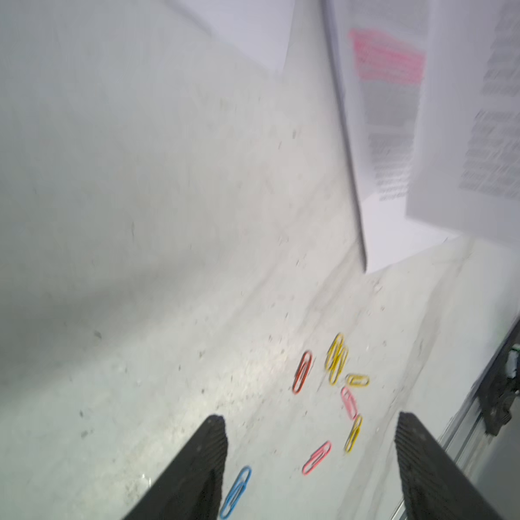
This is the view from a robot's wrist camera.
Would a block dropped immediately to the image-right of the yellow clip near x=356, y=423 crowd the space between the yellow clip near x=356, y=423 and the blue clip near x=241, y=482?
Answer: no
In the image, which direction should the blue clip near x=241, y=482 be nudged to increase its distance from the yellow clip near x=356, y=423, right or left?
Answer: left
